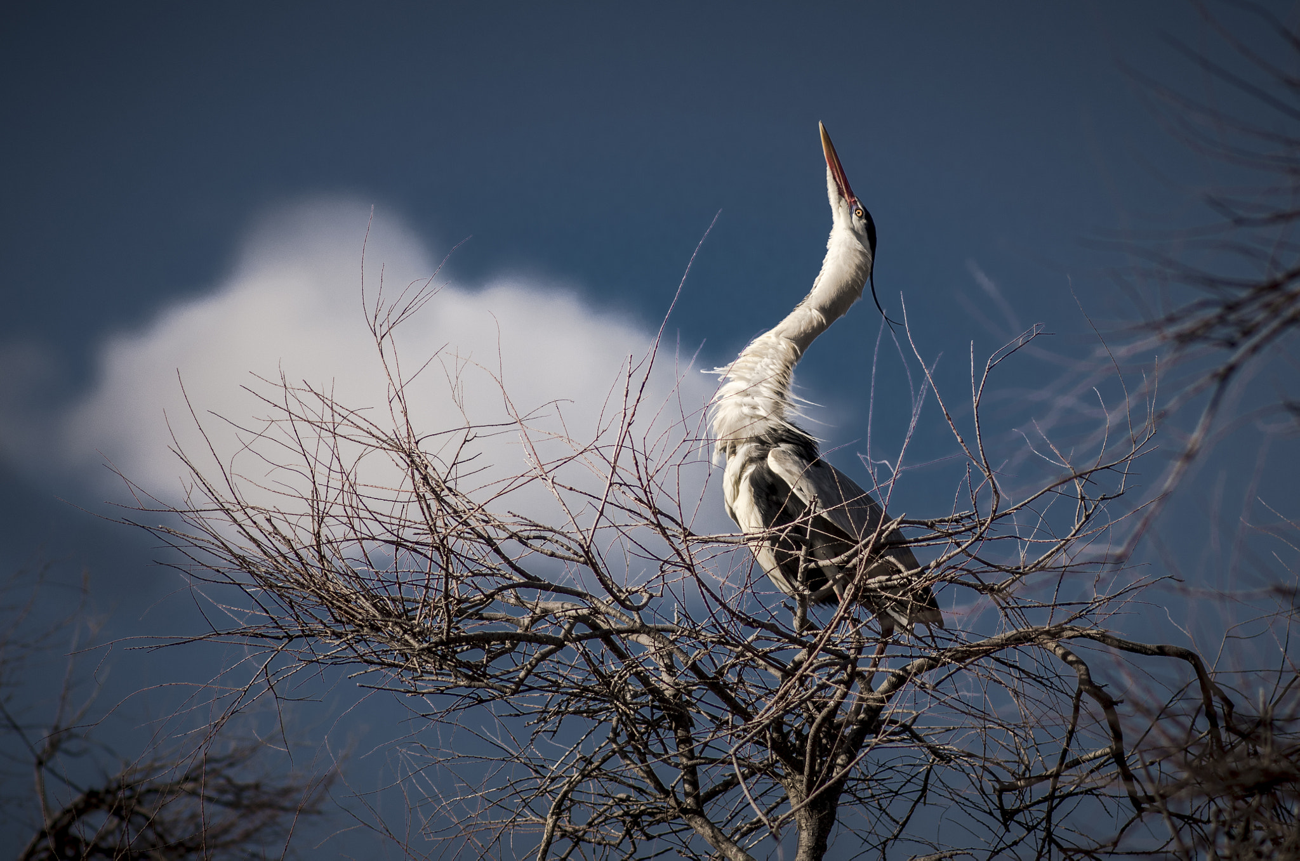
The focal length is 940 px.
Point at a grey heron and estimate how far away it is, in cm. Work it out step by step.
Pixel: (789, 462)
Endpoints: (821, 127), (824, 603)
Size in pixels = sqrt((824 - 821)**2 + (603 - 127)**2) = 476 px
Actual size ~ 67.0 cm
Depth = focal length * actual size / size in pixels = 940 * 67.0 / 476 = 132.3 cm
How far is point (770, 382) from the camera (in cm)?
142.9
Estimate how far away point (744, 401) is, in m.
1.374
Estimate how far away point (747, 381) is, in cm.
141.6
